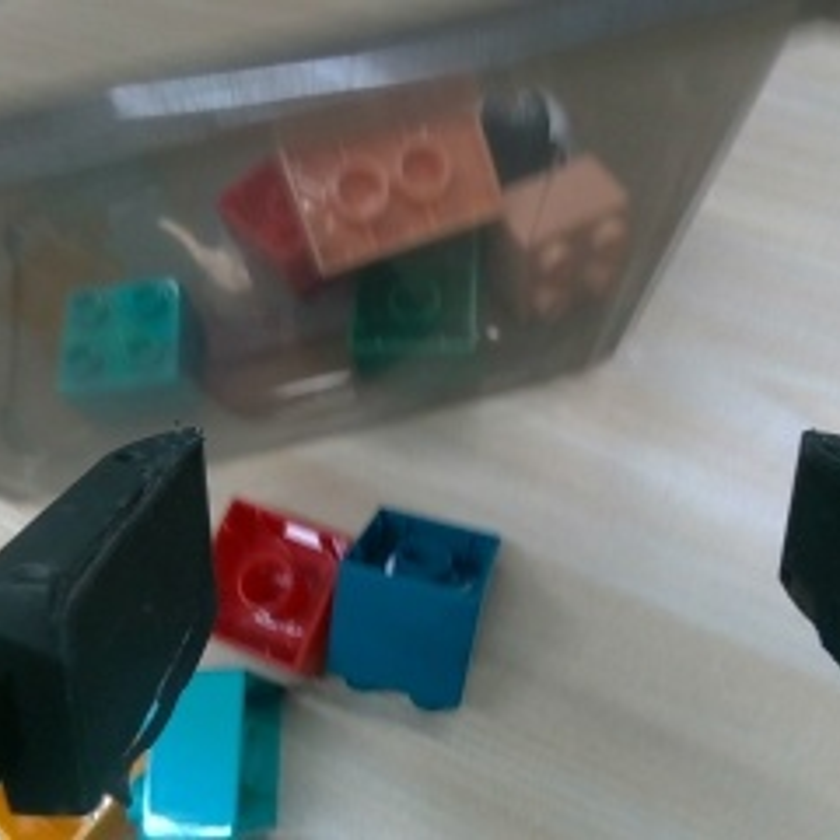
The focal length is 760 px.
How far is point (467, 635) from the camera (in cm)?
16.0
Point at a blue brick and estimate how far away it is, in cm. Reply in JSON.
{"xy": [414, 600], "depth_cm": 16.1}
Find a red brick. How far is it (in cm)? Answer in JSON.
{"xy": [274, 586], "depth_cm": 17.9}
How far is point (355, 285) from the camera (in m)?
0.139
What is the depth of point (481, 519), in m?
0.198
